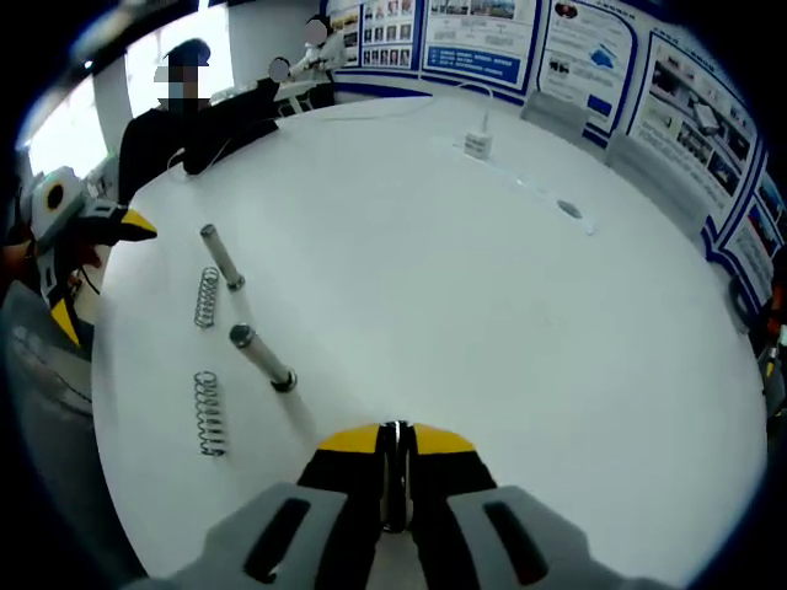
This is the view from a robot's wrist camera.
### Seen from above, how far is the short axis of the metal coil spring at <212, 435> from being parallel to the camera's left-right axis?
21°

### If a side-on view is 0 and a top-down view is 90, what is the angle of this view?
52°

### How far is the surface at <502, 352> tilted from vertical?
90°

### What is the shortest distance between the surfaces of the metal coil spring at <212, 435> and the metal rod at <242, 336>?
4.0 cm

